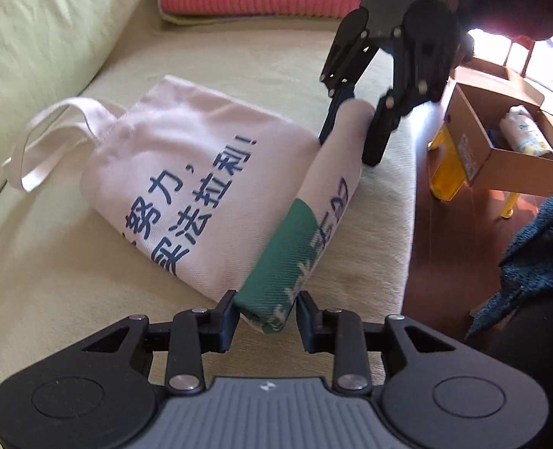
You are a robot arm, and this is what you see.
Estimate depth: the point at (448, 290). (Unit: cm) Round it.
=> Its depth is about 64 cm.
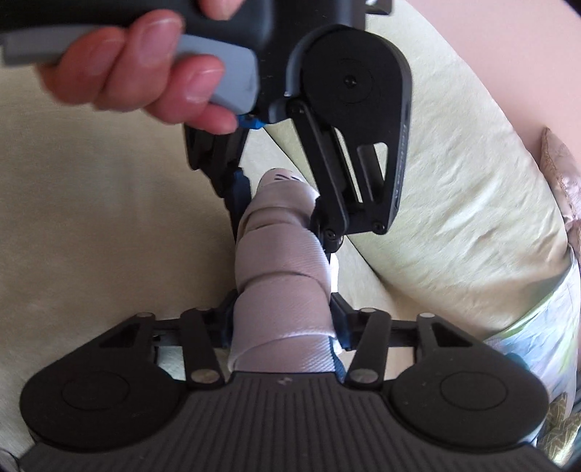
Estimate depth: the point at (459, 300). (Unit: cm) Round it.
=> Its depth is about 48 cm.
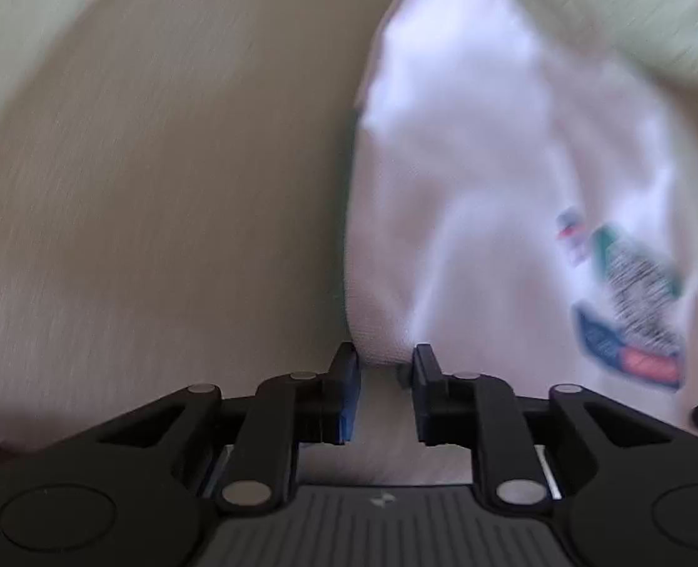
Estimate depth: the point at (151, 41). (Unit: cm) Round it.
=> Its depth is about 20 cm.
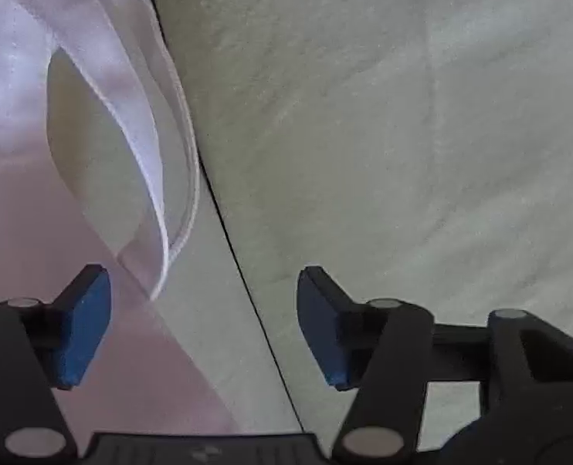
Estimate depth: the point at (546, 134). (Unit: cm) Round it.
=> Its depth is about 38 cm.
